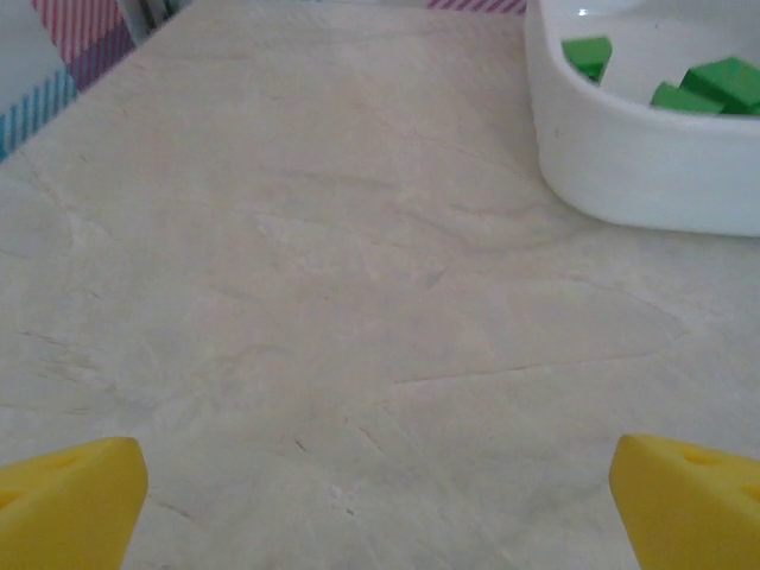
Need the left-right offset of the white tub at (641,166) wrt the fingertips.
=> 10.5 cm right
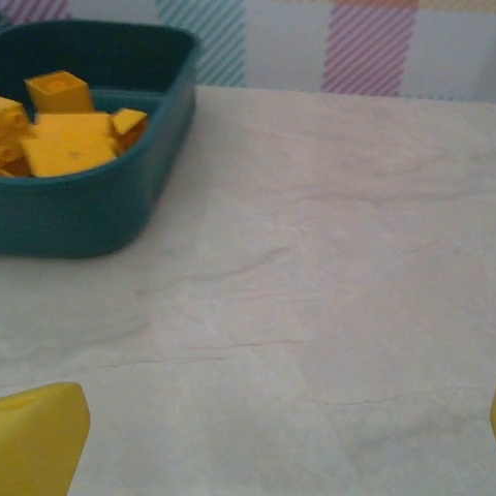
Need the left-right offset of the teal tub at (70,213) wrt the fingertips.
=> 11.2 cm left
